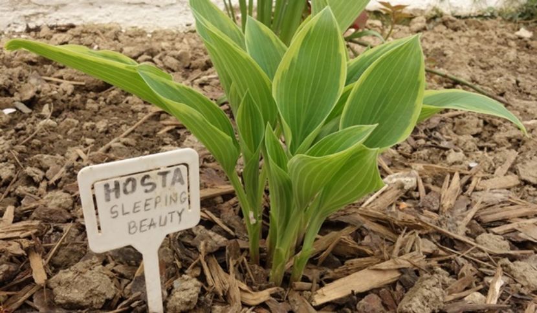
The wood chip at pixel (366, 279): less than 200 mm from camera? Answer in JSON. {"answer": false}
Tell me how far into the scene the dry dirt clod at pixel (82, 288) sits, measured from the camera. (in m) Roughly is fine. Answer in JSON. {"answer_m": 0.49}
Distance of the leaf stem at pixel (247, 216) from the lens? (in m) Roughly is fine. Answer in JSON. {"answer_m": 0.51}
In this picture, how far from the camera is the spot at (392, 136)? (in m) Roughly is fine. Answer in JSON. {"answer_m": 0.46}
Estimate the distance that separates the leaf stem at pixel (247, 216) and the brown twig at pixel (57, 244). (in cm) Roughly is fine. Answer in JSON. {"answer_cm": 12}
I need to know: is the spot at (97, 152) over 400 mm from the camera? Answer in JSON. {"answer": true}
